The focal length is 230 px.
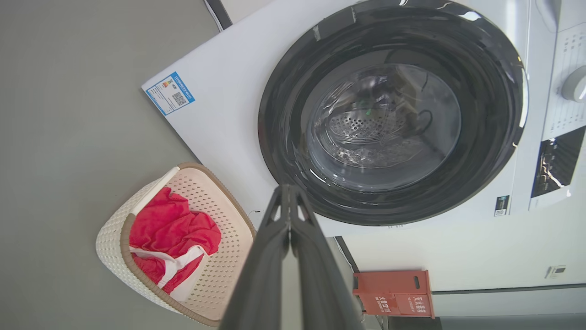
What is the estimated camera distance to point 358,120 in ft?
1.63

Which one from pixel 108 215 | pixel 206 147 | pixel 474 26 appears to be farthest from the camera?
pixel 206 147

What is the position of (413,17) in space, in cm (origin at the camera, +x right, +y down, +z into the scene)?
(18.1, -20.8, 32.7)

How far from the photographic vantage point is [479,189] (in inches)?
18.03

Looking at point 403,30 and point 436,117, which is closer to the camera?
point 403,30

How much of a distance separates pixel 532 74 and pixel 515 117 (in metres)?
0.07

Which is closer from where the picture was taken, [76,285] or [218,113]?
[76,285]

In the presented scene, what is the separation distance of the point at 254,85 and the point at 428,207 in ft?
1.54

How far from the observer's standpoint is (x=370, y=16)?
33.3 centimetres

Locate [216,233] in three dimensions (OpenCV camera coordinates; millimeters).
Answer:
(-178, 181, 531)

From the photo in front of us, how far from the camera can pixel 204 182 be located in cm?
51.0

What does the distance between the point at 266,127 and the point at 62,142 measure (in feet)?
1.22

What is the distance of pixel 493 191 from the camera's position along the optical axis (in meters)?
0.49

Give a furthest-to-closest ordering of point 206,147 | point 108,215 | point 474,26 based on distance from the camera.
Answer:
1. point 206,147
2. point 108,215
3. point 474,26

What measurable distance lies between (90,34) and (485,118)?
79.9cm

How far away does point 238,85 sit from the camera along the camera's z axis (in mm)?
468

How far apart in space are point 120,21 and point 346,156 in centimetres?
63.9

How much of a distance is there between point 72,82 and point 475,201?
0.89 m

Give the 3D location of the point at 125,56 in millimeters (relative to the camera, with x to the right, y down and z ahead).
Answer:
(-393, -238, 518)

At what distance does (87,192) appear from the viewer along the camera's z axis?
1.317 ft

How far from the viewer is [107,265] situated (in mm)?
386

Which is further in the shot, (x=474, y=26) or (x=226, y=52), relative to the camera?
(x=226, y=52)

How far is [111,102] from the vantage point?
472mm
